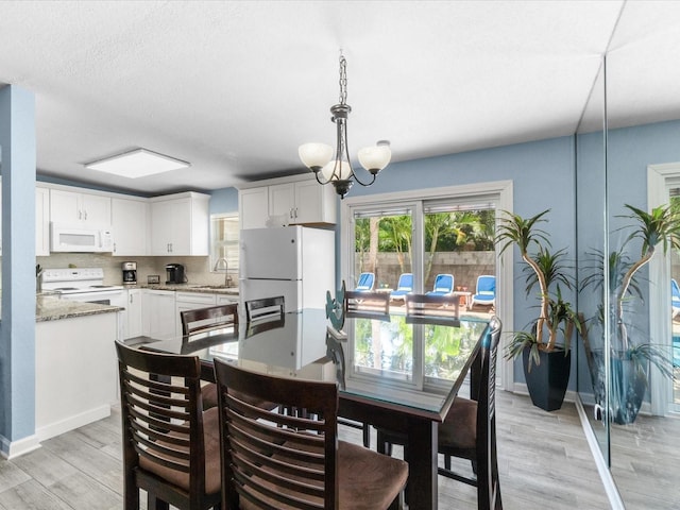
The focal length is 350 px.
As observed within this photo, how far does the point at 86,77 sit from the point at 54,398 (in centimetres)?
220

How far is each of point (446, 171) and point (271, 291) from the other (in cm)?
226

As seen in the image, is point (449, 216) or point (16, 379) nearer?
point (16, 379)

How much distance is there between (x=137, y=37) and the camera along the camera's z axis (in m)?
1.73

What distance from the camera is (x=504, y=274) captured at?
3.38 metres

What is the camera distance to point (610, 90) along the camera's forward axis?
1.96m

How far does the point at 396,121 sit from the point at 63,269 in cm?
488

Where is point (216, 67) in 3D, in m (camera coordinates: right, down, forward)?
(-0.71, -1.07, 2.00)

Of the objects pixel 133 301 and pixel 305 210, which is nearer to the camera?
pixel 305 210

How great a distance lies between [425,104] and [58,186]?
15.3ft

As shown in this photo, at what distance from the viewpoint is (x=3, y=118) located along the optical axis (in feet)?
7.39

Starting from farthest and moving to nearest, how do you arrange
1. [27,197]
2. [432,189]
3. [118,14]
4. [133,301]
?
[133,301], [432,189], [27,197], [118,14]

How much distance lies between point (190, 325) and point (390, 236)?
236cm

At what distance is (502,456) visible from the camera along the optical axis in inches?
88.4

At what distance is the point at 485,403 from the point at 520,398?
224 centimetres

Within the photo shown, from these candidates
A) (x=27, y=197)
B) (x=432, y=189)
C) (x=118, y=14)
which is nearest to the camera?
(x=118, y=14)

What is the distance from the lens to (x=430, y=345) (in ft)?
6.25

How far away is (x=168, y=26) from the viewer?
1639 millimetres

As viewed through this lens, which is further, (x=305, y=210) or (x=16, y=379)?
(x=305, y=210)

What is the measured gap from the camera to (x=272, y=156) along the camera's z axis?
146 inches

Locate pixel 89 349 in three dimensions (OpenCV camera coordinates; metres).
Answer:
(-1.95, 0.73, 2.73)

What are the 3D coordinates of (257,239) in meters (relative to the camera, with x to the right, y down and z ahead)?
(-0.93, -0.17, 3.96)

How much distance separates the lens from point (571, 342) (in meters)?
3.03
